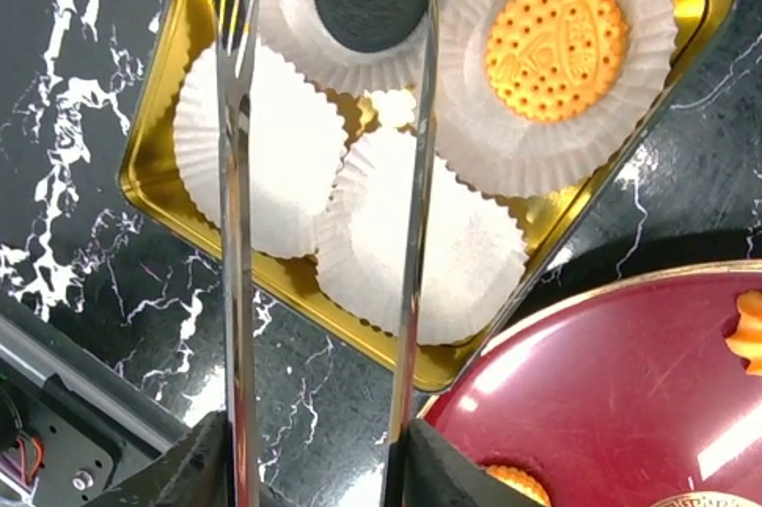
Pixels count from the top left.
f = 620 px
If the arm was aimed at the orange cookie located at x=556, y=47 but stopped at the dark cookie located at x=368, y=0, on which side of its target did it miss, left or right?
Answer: left
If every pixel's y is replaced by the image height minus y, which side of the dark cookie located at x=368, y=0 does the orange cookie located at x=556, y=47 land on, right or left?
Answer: right
